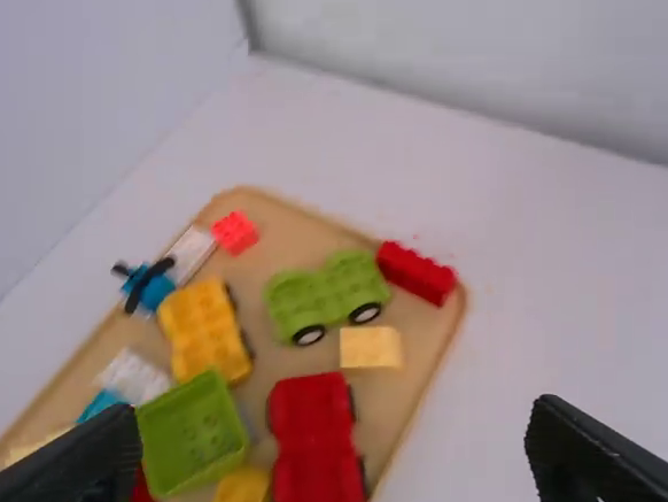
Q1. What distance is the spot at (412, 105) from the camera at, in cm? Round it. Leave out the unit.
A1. 52

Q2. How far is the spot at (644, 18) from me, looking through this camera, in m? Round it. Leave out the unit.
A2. 0.36

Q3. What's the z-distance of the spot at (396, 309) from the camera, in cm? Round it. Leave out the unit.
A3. 37

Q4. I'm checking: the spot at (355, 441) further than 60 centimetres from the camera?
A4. no

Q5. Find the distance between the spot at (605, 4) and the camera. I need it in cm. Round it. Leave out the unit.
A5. 37

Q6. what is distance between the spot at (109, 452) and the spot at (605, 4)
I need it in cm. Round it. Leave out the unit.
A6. 46

